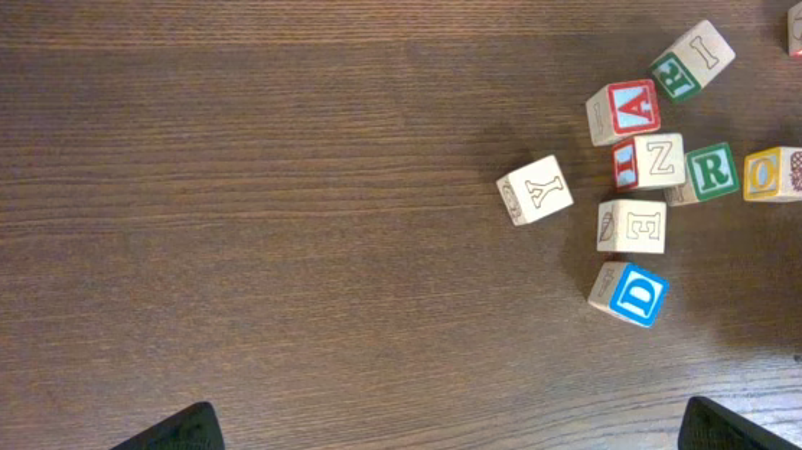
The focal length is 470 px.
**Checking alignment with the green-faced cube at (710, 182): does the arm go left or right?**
Right

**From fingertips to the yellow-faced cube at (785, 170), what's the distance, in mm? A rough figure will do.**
Approximately 294 millimetres

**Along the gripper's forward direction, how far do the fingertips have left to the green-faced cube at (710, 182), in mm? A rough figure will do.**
Approximately 201 millimetres

